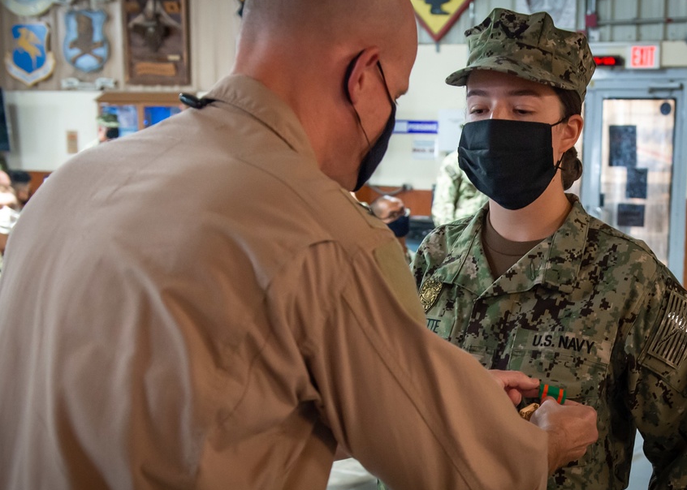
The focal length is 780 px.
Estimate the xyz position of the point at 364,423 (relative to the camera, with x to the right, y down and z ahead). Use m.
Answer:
(0.03, 0.22, 0.95)

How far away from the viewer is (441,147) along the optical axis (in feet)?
26.1

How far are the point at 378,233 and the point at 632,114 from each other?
22.9 ft

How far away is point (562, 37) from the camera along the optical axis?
5.61 feet

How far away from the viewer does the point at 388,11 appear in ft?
3.59

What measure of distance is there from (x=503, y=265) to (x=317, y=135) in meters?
0.80

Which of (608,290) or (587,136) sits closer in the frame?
(608,290)

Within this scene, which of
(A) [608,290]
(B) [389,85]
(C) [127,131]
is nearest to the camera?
(B) [389,85]

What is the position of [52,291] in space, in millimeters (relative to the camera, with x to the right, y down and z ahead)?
(-356, 57, 942)

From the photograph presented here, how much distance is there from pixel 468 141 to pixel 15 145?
30.1ft

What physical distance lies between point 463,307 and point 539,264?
193 mm

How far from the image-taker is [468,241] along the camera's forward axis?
181 centimetres

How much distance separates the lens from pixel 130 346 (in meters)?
0.88

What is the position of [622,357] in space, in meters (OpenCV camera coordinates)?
(0.55, 0.22, 1.54)

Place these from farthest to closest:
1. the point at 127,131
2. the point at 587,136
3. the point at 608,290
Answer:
the point at 127,131, the point at 587,136, the point at 608,290

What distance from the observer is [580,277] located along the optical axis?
162 cm

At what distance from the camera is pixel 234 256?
2.92ft

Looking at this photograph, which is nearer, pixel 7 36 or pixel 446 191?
pixel 446 191

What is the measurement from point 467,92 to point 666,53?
6140 mm

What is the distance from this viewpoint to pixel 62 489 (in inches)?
35.7

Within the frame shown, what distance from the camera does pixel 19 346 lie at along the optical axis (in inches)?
39.1

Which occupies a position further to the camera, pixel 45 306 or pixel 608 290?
pixel 608 290

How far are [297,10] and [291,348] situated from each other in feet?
1.56
